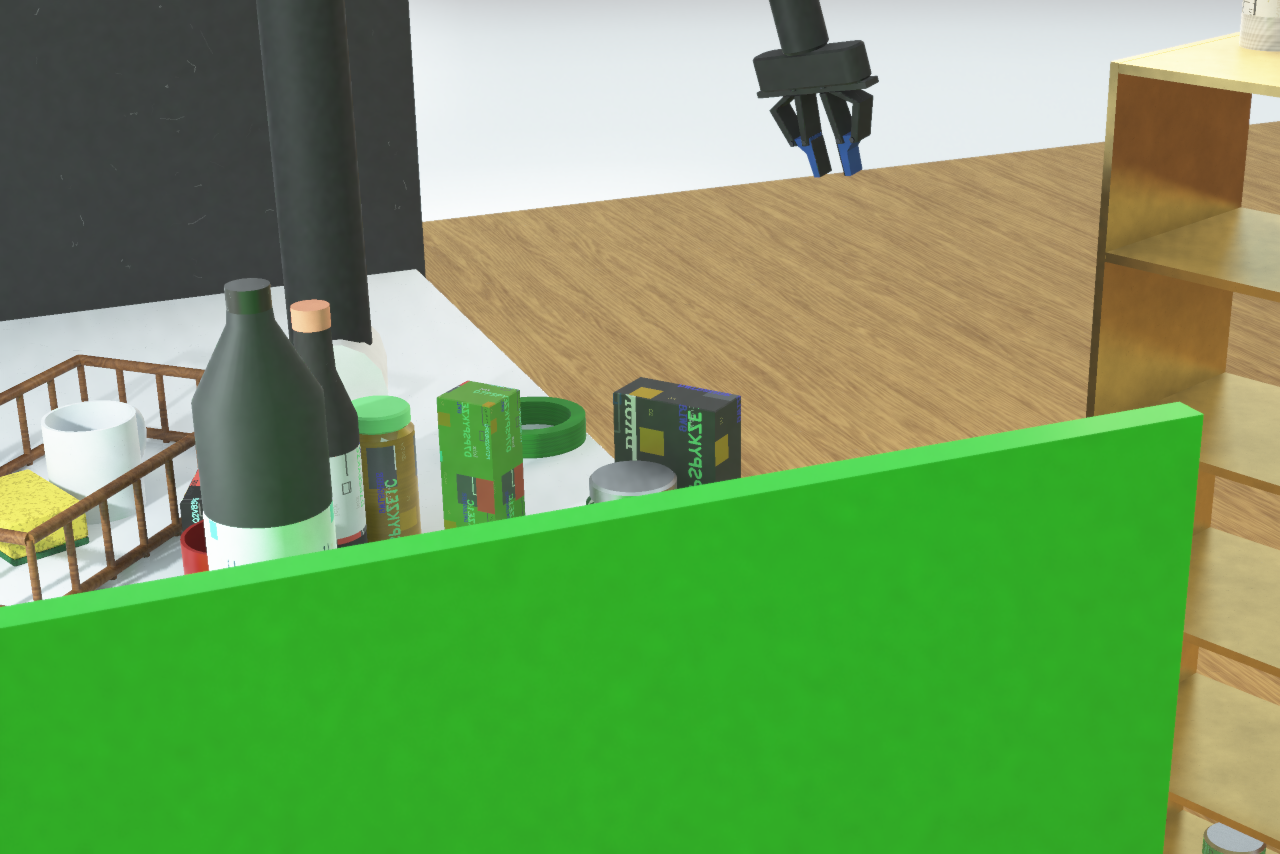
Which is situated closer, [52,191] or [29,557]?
[29,557]

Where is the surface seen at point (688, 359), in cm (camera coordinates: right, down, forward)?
(12.1, -16.9, 479.8)

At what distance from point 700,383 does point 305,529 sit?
3.366 metres

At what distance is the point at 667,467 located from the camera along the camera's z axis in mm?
1399

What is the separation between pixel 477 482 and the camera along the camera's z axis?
136.9cm

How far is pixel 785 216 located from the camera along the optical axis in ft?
19.899

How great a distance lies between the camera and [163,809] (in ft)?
2.696

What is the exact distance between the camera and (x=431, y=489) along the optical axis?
5.683 feet

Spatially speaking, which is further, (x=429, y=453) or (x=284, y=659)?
(x=429, y=453)

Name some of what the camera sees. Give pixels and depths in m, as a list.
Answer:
- mug (95,451): 1.652 m
- jar (388,467): 1.571 m

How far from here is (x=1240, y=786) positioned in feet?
8.085

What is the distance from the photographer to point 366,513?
5.200ft

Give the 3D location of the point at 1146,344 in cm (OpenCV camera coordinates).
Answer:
(64.2, -10.5, 243.2)

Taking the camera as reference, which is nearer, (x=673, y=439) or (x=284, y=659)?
(x=284, y=659)

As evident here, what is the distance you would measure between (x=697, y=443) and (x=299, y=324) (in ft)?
1.059

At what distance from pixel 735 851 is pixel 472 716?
167mm

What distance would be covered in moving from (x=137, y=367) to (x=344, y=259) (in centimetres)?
33.2

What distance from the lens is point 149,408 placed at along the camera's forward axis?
1.943 meters
